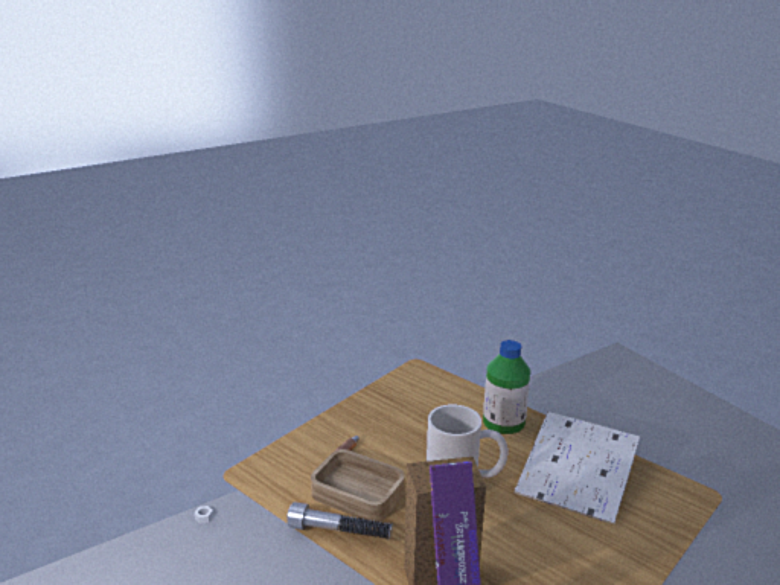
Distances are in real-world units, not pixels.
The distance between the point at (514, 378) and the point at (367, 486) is 254 millimeters.
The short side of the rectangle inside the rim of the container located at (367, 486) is 68 millimeters.
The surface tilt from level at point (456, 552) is 63 deg.
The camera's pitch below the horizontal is 26 deg.
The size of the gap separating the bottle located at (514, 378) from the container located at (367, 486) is 183 millimeters.
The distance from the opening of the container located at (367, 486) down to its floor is 22 millimeters.
